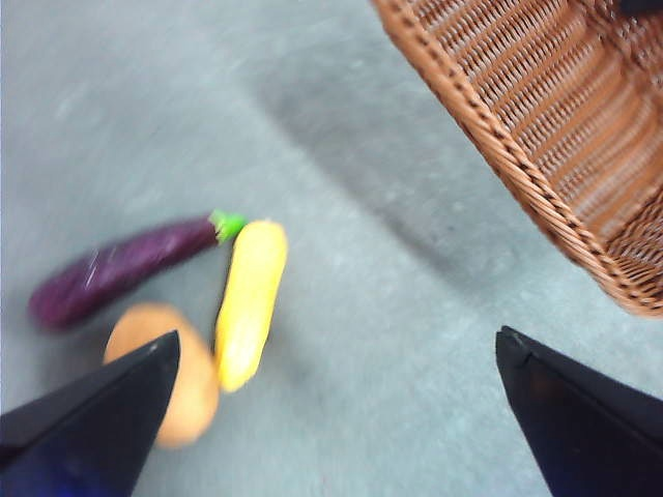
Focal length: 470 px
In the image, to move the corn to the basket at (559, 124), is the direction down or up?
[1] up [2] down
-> 1
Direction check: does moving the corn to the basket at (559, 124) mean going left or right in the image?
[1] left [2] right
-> 2
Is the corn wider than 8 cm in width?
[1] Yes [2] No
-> 2
